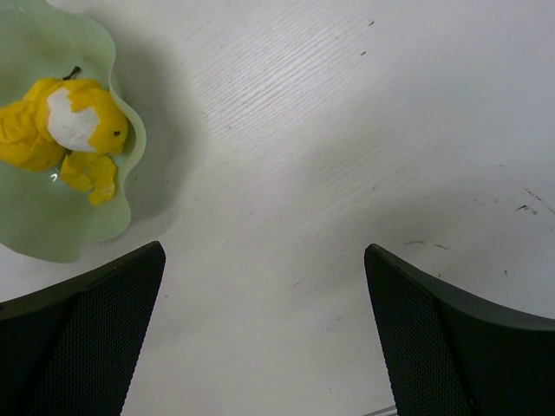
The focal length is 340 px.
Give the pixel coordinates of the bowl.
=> (52, 235)
